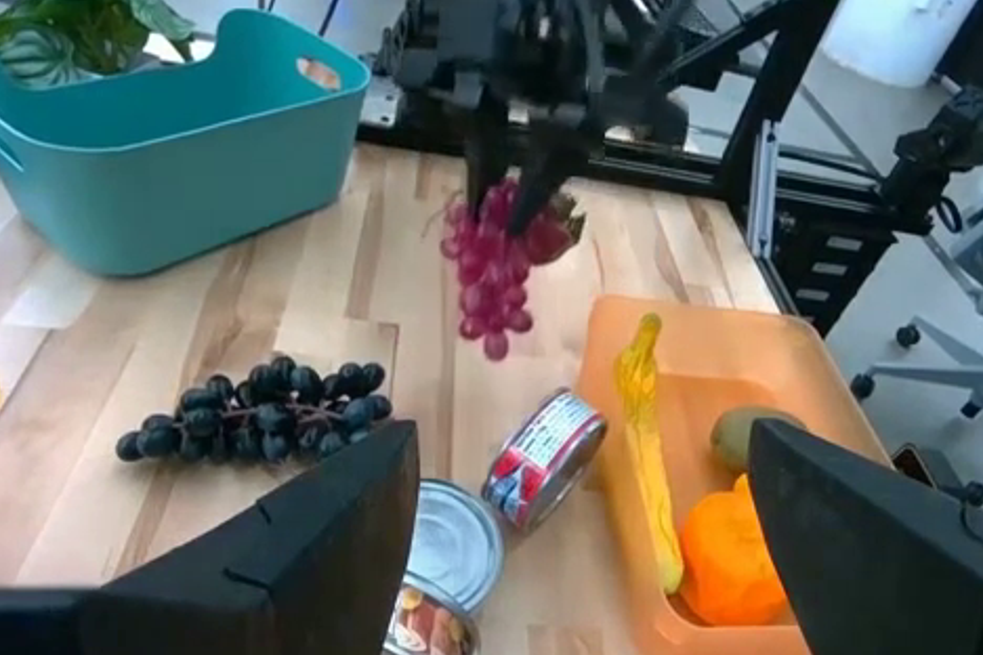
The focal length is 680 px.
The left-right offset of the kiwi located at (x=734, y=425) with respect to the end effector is 13.9 centimetres to the right.
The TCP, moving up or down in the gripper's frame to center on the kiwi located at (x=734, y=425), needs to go 18.0 centimetres down.
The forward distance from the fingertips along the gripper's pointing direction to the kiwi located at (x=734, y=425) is 34.3 centimetres.
